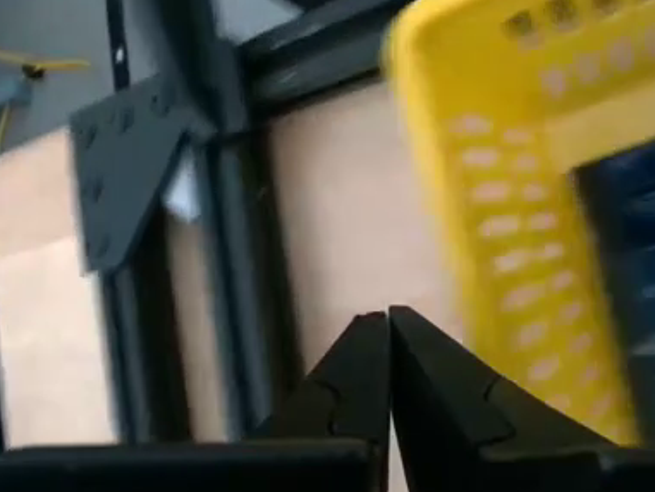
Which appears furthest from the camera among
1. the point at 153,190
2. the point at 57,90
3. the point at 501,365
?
the point at 57,90

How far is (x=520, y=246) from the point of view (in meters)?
0.111

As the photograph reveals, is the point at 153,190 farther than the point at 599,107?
Yes

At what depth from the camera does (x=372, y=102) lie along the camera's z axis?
6.50 inches

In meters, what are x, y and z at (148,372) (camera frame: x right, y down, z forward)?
(-0.064, 0.045, 0.199)

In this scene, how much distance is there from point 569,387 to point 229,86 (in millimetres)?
124

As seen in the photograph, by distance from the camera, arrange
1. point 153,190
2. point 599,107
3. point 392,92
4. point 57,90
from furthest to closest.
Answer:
point 57,90, point 153,190, point 392,92, point 599,107

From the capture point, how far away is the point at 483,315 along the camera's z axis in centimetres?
9.5

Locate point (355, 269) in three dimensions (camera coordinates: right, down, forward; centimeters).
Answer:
(0.8, 0.7, 17.1)

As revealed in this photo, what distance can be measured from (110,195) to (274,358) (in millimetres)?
85

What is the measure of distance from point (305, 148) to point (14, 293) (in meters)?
0.189

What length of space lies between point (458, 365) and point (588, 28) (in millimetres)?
71

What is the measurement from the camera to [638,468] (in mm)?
36

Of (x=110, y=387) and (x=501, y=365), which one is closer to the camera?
(x=501, y=365)

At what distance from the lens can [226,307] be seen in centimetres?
17.6

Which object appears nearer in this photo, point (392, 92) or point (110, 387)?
point (392, 92)

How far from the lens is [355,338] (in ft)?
0.294

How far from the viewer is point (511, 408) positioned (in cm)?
6.8

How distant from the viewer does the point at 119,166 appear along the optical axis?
19.7 centimetres

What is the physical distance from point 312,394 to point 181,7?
0.139 meters

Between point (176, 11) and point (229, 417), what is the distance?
12.6 cm

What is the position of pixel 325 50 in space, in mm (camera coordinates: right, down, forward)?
(-1, -58, 164)

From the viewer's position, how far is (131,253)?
19.8cm
